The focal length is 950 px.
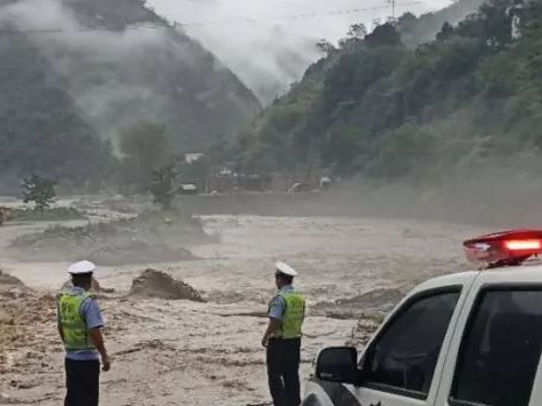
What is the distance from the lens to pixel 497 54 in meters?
80.1

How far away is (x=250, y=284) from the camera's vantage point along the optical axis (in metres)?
28.7

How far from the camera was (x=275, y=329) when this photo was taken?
31.6 ft

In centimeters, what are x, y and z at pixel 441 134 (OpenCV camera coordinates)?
(1246, -498, 7269)

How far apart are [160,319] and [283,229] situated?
41627mm

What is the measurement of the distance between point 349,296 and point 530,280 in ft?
69.9

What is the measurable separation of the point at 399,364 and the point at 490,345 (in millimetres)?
819

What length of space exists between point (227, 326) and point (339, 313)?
2777mm

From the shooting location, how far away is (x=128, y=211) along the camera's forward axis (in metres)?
78.2

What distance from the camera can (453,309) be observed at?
399cm

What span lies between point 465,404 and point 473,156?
6080cm

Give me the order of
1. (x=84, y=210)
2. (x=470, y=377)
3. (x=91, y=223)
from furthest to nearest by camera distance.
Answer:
(x=84, y=210) > (x=91, y=223) > (x=470, y=377)

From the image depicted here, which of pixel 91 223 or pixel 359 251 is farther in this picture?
pixel 91 223

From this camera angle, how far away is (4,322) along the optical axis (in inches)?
719

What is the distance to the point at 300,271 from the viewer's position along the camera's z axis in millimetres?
32687

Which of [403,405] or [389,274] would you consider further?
[389,274]

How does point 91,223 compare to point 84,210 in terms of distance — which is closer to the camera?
point 91,223

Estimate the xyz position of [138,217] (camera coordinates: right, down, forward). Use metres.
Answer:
(-7.81, 0.86, 55.53)

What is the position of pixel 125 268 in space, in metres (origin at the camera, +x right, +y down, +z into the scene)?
(-5.58, 2.53, 36.09)

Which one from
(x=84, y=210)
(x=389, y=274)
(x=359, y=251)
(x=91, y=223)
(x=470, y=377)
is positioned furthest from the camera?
(x=84, y=210)

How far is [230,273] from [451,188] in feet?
109

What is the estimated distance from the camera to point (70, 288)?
27.8ft

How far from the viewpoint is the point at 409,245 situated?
44.4 m
